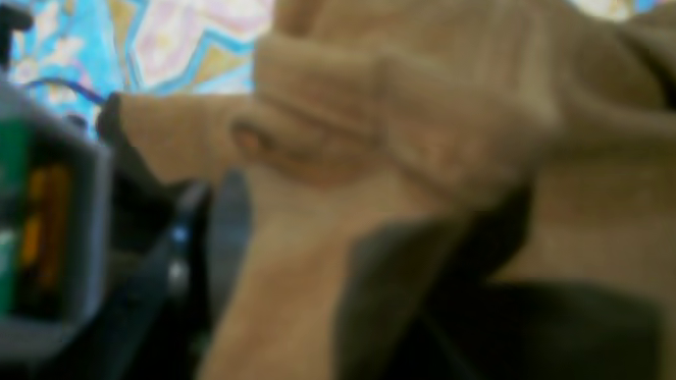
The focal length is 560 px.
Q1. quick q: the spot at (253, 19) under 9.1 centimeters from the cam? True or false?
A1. false

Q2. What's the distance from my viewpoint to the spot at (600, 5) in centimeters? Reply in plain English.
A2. 19 centimeters from the camera.

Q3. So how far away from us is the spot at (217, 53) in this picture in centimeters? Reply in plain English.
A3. 22 centimeters or so.

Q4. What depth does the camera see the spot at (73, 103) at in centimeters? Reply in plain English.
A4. Maybe 23 centimeters.

